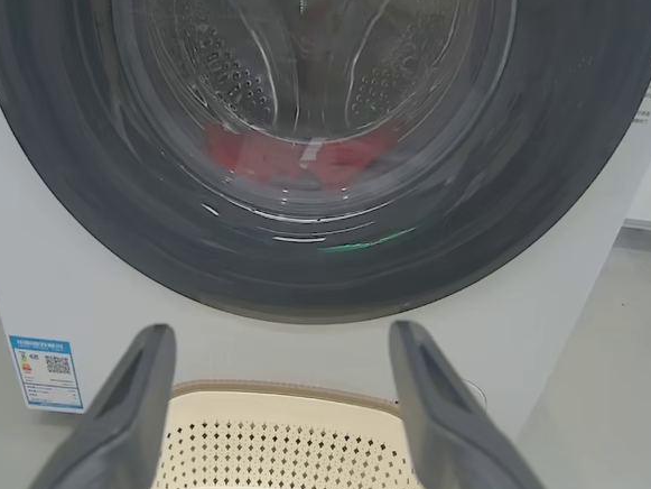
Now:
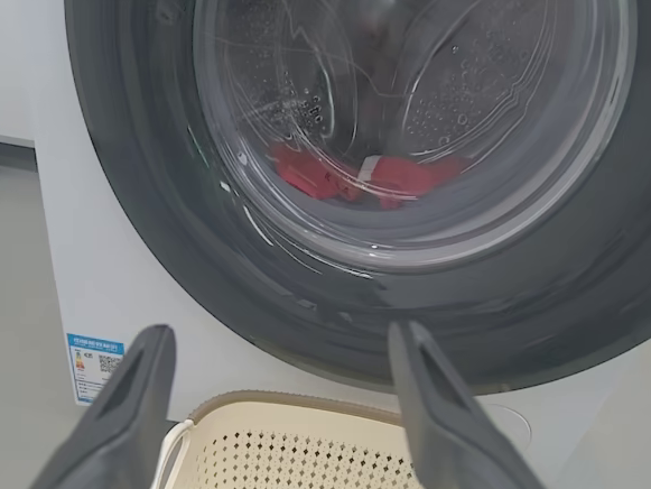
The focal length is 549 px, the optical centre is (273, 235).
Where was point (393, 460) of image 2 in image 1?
[351, 439]
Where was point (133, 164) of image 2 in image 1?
[58, 154]
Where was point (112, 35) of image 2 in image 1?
[23, 19]
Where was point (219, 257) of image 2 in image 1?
[156, 246]
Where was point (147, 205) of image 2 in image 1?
[76, 196]
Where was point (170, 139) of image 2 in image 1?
[96, 126]
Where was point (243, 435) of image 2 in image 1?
[198, 426]
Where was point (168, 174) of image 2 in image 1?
[96, 162]
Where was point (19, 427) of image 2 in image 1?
out of view
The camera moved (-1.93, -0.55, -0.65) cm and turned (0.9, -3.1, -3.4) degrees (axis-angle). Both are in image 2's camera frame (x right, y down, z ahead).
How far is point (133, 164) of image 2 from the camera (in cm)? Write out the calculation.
Match in image 1: (58, 154)
Lens distortion: small
Corrected for the turn = (58, 154) rotated by (-0.9, 3.1, 3.4) degrees = (97, 153)
Disparity in x = 97 − 133 = -36 px
Pixels from centre = 97 − 273 = -176 px
Depth = (focal length × move right − pixels from centre × move ahead) ÷ disparity = (549 × (-1.93) − (-176) × (-0.65)) ÷ (-36) = (-1059.57 − 114.4) ÷ (-36) = -1173.97 ÷ (-36) = 32.6 cm
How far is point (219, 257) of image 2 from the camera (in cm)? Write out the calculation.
Match in image 1: (156, 246)
Lens distortion: small
Corrected for the turn = (156, 246) rotated by (-0.9, 3.1, 3.4) degrees = (186, 248)
Disparity in x = 186 − 219 = -33 px
Pixels from centre = 186 − 273 = -87 px
Depth = (focal length × move right − pixels from centre × move ahead) ÷ disparity = (549 × (-1.93) − (-87) × (-0.65)) ÷ (-33) = (-1059.57 − 56.55) ÷ (-33) = -1116.12 ÷ (-33) = 33.8 cm
